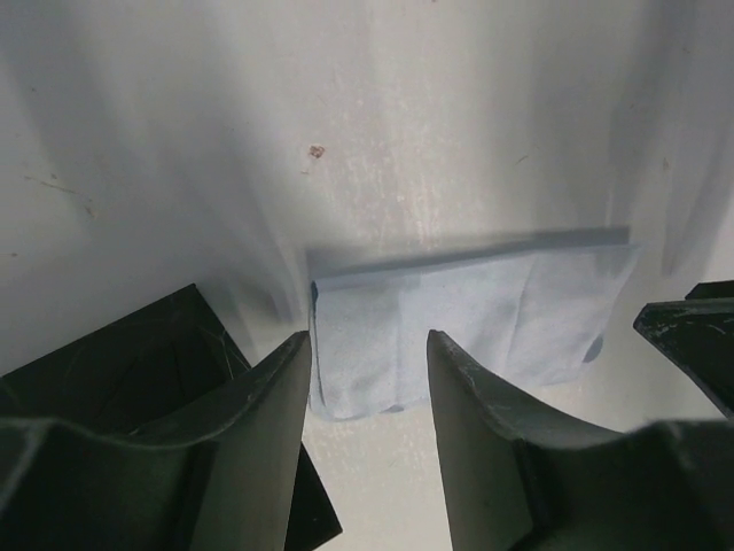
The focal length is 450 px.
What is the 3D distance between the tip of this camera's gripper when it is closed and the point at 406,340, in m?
0.029

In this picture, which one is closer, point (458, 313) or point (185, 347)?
point (185, 347)

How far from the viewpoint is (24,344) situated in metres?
0.130

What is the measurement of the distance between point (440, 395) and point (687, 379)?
20.7cm

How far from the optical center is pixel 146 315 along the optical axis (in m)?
0.136

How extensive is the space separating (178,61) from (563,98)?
0.404 feet

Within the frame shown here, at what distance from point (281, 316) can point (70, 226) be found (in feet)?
0.218

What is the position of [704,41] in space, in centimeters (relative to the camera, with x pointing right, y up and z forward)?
(12.3, 8.7, 16.4)

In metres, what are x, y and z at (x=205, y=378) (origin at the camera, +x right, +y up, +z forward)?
(-0.050, -0.030, 0.135)

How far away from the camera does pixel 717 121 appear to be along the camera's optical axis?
0.593 ft

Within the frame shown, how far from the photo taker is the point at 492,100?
146 millimetres

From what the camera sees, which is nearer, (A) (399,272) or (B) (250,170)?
(B) (250,170)

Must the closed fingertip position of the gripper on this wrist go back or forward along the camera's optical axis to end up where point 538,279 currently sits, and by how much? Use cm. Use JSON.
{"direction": "forward", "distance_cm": 3.3}

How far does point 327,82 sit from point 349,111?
1.0 cm

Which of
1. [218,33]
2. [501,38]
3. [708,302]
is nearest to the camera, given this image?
[218,33]

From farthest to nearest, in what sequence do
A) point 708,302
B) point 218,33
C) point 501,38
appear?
point 708,302
point 501,38
point 218,33

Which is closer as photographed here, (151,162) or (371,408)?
(151,162)

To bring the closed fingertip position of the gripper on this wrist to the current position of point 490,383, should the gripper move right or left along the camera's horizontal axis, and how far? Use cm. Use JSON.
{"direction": "right", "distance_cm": 2.8}

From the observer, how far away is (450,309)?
0.174 metres

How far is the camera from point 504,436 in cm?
6.6

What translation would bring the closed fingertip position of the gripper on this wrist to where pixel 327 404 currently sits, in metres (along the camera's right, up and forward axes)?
(-0.015, -0.031, 0.025)

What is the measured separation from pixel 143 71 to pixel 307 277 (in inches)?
2.91

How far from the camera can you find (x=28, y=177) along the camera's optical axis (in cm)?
11.4

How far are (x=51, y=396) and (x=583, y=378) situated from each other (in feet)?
0.714

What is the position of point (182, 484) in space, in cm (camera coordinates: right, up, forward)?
(-2.2, -2.4, 5.3)

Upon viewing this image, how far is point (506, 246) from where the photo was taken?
6.78 inches

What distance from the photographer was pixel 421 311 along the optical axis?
0.170 metres
